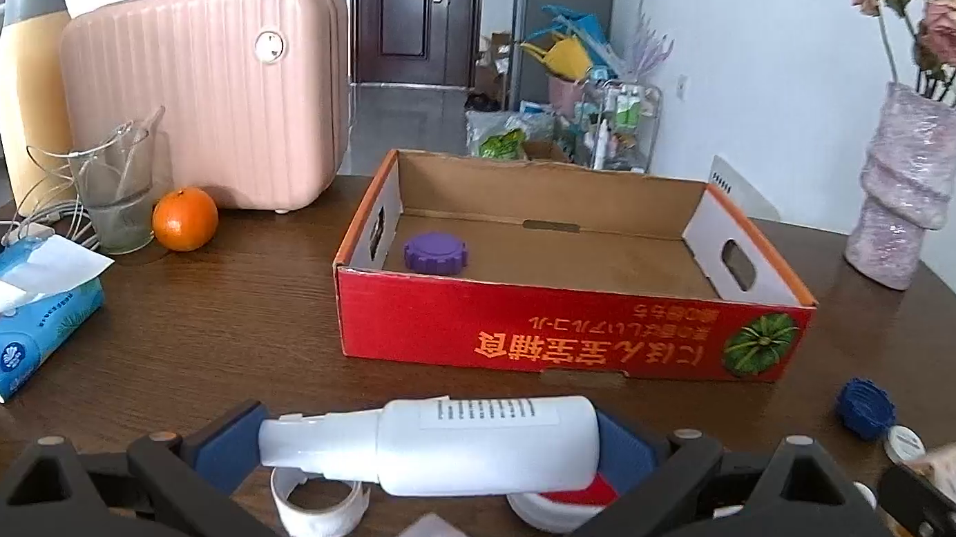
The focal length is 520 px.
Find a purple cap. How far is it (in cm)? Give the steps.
Location: (436, 253)
Edge pixels: (403, 254), (467, 254)
Span in the image = 467 − 403 = 64 px
Actual span ≈ 5.3 cm
Distance from the camera = focal length × actual span / span in the image = 520 × 5.3 / 64 = 43.1 cm
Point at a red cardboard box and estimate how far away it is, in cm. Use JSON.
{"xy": [569, 321], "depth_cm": 30.1}
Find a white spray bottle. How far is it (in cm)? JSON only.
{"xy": [472, 445], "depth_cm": 12.0}
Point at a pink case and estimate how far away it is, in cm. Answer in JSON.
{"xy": [203, 90], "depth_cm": 42.8}
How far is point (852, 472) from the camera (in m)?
0.240
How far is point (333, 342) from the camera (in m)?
0.351
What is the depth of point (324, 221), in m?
0.502
